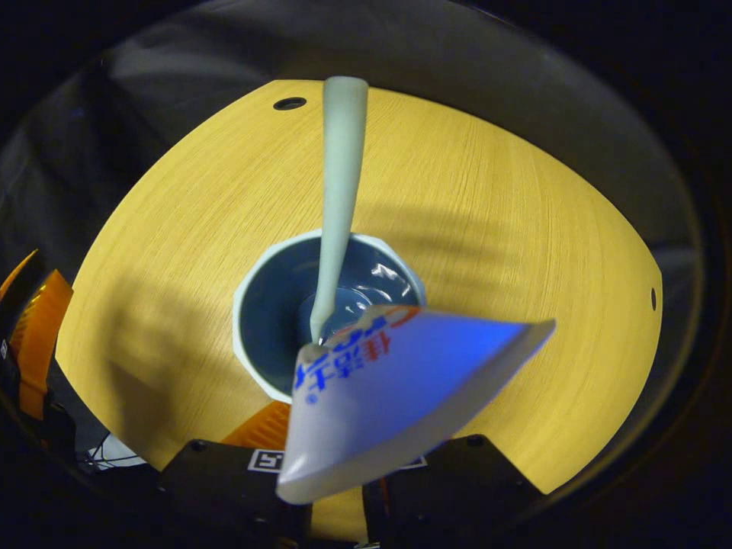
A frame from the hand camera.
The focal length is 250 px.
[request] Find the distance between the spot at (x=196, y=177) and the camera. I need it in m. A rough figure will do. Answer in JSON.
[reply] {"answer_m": 0.22}
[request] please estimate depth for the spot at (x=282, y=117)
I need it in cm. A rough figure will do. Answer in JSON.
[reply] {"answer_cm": 25}
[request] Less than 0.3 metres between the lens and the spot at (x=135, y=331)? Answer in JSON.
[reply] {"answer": true}
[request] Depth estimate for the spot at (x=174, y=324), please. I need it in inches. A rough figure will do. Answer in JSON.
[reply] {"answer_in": 7}
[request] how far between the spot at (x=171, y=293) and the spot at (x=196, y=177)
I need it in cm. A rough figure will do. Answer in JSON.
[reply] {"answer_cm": 16}
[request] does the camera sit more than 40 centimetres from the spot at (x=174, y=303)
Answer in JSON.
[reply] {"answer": false}
